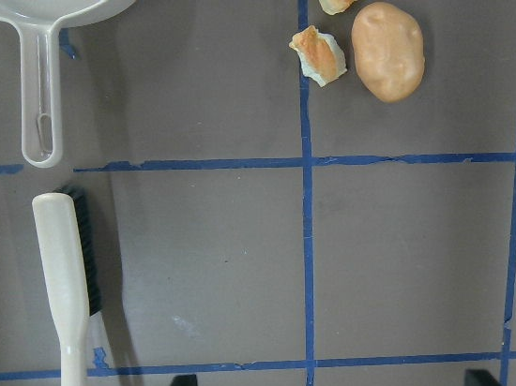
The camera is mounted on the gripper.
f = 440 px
Say the white dustpan is blown leftward. Does it drift toward the middle or the edge of the image? -> The edge.
Does the white dustpan lie within pixel columns width / 2 to width? -> No.
